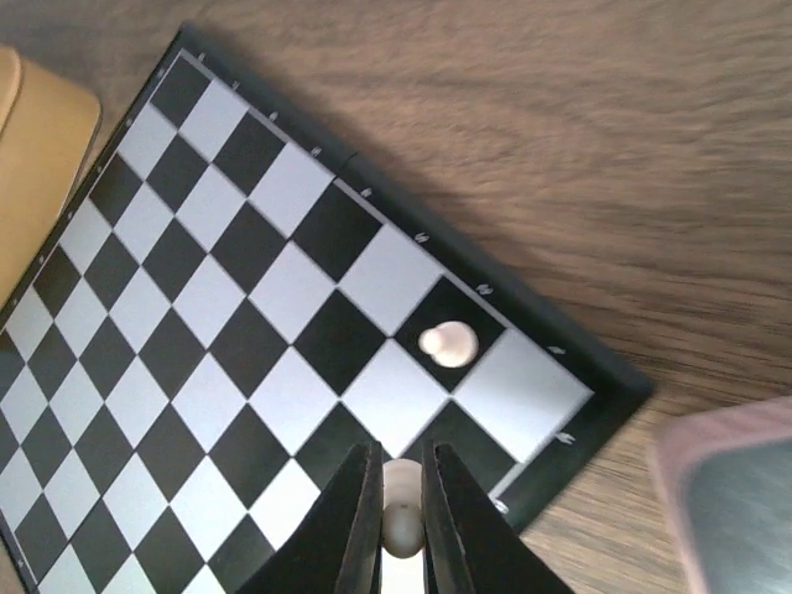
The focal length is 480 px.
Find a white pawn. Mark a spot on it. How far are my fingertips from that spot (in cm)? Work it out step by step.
Where the fingertips would meet: pixel (401, 471), depth ≈ 9.5 cm
White pawn: pixel (452, 340), depth ≈ 16.1 cm
Forward = object depth − fingertip depth = 16.1 − 9.5 = 6.6 cm
Right of the fingertips ≈ 1.8 cm
Down from the fingertips ≈ -2.0 cm
Total distance = √(forward² + right² + down²) = √(6.6² + 1.8² + (-2.0)²) = 7.1 cm
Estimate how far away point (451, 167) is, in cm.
19.9
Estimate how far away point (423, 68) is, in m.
0.210
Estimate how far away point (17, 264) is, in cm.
28.7
